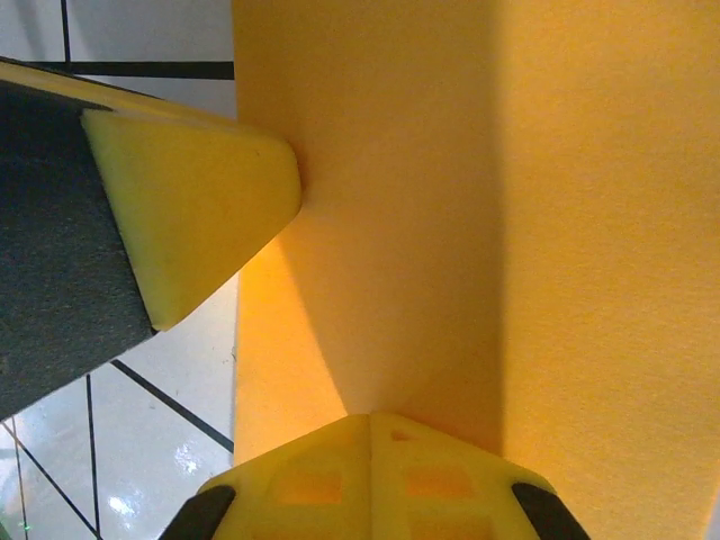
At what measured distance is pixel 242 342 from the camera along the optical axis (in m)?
0.116

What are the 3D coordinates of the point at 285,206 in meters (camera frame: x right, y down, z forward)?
(-0.015, -0.014, 0.089)

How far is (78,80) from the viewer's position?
9.1 centimetres

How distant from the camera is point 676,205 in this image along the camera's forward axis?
57mm

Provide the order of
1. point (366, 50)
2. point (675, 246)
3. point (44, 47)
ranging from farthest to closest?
1. point (44, 47)
2. point (366, 50)
3. point (675, 246)

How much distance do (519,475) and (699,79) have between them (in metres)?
0.057

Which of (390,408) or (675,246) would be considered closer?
(675,246)

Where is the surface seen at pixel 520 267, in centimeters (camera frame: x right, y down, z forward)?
(2.6, -0.1, 7.1)

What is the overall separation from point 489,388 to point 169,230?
0.059 metres

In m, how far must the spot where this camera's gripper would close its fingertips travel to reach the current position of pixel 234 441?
0.052

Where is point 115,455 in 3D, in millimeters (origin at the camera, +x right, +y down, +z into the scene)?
(-98, 73, 177)

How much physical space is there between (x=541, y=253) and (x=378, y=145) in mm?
35

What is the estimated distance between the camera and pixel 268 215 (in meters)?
0.086

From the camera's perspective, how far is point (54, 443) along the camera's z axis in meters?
0.219

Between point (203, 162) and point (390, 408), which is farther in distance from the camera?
point (390, 408)

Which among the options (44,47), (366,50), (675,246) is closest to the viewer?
(675,246)

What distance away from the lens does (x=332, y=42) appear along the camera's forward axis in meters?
0.084

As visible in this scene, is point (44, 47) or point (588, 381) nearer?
point (588, 381)

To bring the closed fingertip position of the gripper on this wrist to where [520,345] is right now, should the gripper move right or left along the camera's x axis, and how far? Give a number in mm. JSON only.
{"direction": "right", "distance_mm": 24}

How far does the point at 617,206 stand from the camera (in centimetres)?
6.1

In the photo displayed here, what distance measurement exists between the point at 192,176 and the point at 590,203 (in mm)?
60

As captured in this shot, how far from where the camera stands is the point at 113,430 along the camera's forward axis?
17.4 centimetres

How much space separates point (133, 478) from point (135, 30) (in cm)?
15.7

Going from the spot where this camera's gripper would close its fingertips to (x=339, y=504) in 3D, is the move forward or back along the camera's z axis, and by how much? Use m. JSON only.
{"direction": "back", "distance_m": 0.034}

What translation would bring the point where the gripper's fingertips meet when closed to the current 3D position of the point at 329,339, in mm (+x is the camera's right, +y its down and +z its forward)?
(-9, -20, 5)

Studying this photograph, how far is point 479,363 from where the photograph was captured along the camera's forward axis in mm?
78

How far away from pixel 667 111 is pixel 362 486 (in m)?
0.065
